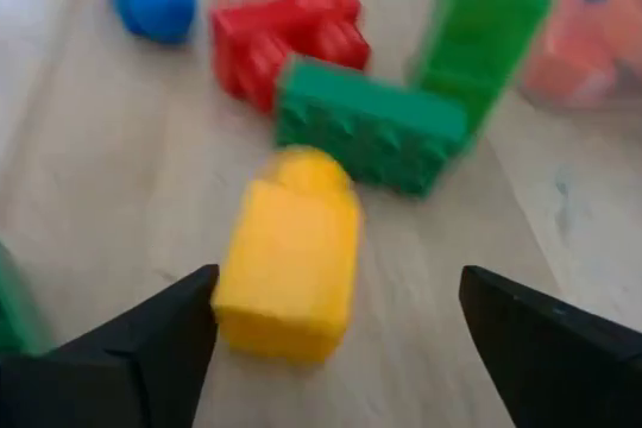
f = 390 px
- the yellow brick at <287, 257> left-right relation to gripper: left
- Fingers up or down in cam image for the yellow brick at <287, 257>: up
